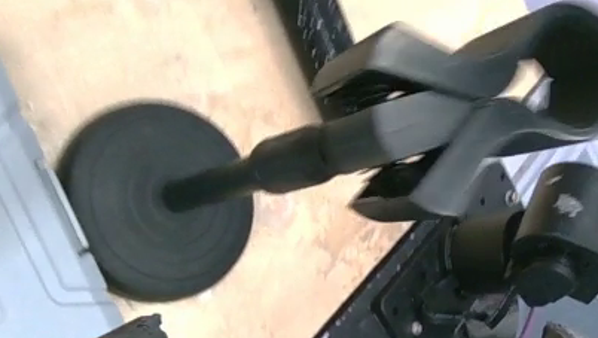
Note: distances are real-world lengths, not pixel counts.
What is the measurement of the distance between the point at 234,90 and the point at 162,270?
12.5 centimetres

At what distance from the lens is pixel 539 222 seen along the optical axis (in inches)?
15.44

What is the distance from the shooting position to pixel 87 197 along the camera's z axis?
32.9cm

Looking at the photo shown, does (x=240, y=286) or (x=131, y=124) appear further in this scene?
(x=240, y=286)

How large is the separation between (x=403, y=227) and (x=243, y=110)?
15.5 centimetres

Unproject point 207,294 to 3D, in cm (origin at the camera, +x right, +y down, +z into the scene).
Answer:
(-5.2, 7.2, 37.2)

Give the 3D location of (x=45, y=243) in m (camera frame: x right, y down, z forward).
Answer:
(-0.104, 0.032, 0.278)

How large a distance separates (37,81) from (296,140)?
0.155 meters

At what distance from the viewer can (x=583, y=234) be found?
37.4 centimetres

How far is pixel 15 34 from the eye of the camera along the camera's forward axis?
33.7 centimetres

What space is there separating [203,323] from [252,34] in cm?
18.4

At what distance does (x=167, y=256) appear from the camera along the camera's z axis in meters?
0.346

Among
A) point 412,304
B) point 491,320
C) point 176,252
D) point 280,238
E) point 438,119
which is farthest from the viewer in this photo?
point 491,320

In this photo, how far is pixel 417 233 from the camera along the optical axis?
19.00 inches

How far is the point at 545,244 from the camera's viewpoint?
386 mm

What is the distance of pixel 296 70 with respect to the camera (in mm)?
441

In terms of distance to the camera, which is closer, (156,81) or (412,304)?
(156,81)

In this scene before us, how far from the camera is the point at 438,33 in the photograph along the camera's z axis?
54.6 centimetres

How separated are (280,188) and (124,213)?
0.106 m

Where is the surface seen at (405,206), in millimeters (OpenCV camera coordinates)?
(29, 10, 172)

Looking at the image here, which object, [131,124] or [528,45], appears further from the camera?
[131,124]

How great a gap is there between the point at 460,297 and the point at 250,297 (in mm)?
171

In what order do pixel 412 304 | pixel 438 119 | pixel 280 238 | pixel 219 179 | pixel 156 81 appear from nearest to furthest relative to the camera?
1. pixel 438 119
2. pixel 219 179
3. pixel 156 81
4. pixel 280 238
5. pixel 412 304
